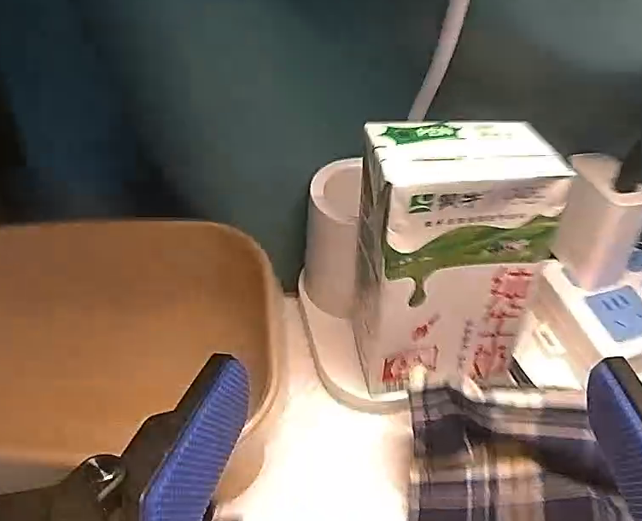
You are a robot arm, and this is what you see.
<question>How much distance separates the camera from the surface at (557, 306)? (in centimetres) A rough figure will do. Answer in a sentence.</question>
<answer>The surface at (557, 306) is at a depth of 25cm.</answer>
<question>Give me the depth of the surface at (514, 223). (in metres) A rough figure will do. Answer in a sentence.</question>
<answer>The depth of the surface at (514, 223) is 0.17m.</answer>
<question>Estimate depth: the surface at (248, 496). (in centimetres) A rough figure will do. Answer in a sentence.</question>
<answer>The distance between the lens and the surface at (248, 496) is 20cm.</answer>
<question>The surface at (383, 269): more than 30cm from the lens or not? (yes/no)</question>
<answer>No.</answer>
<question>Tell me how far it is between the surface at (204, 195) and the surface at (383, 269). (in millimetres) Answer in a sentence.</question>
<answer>The vector from the surface at (204, 195) to the surface at (383, 269) has a length of 99mm.</answer>
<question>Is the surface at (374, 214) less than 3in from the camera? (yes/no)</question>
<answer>No.</answer>
